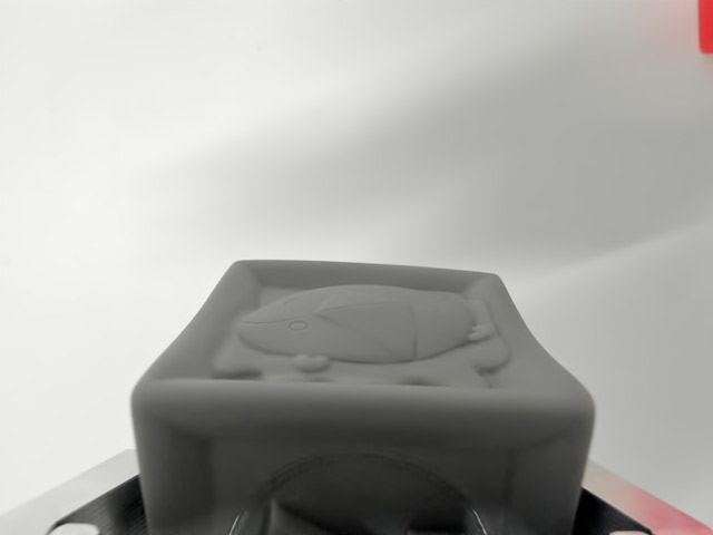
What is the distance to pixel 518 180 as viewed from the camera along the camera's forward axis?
21.8 centimetres

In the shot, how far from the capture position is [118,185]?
0.720 ft

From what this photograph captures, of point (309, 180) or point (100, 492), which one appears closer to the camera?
point (100, 492)

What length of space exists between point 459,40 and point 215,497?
0.578ft

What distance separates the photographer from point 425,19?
0.202m

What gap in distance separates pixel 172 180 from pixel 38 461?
14.6 centimetres

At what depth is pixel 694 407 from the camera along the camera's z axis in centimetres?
24.5

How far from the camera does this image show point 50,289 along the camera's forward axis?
23.2cm

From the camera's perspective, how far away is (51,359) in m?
0.241

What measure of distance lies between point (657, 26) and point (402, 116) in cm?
9.5

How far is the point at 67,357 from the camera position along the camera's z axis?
241mm

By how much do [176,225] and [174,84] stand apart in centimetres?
5.3

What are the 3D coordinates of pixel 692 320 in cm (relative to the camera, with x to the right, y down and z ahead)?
(13.5, 2.1, 23.4)

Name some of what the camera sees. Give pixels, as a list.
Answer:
- grey moulded cube (362,379)

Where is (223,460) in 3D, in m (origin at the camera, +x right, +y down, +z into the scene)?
(-0.020, 0.027, 0.080)

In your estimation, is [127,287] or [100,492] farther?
[127,287]

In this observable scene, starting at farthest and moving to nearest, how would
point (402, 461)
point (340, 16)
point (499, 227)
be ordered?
point (499, 227), point (340, 16), point (402, 461)

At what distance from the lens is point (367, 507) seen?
0.274ft
